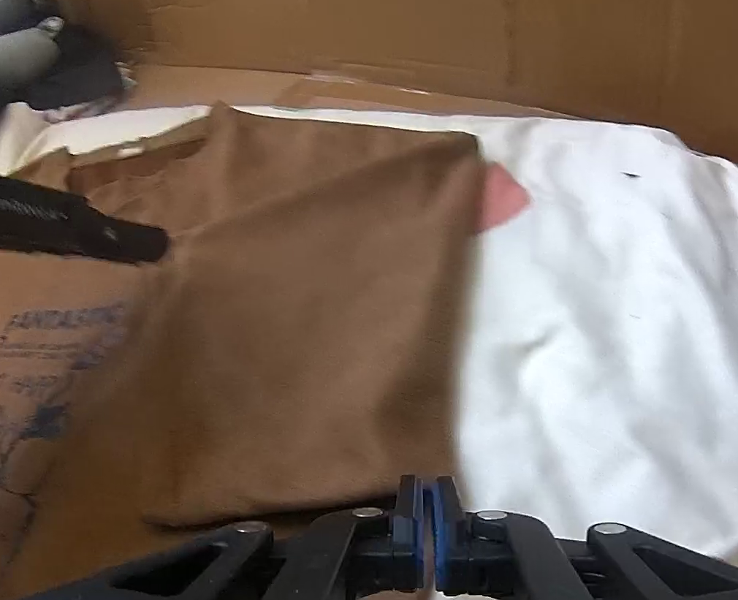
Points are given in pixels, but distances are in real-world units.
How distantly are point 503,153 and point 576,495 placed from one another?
0.696 feet

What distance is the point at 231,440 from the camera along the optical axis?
211mm

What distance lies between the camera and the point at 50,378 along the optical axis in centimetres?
26.3

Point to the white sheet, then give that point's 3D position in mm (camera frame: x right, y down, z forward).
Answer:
(644,332), at (118, 12, 213)

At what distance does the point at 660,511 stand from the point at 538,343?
0.088 meters

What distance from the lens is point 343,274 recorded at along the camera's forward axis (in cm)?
26.2

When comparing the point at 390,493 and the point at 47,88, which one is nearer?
the point at 390,493

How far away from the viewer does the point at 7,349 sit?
0.291 metres

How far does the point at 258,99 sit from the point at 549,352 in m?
0.390

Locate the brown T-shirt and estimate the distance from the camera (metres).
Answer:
[307, 332], 0.243 metres

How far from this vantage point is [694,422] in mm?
181

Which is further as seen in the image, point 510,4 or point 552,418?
point 510,4

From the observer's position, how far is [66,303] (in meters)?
0.303

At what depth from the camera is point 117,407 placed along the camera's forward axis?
0.237 metres

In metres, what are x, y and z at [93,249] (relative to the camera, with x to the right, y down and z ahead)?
(-0.116, -0.023, 0.208)

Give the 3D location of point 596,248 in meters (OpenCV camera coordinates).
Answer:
(0.110, -0.027, 0.250)

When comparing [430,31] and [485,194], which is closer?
[485,194]

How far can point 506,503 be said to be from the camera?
18.0 centimetres

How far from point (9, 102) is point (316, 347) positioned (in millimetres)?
543
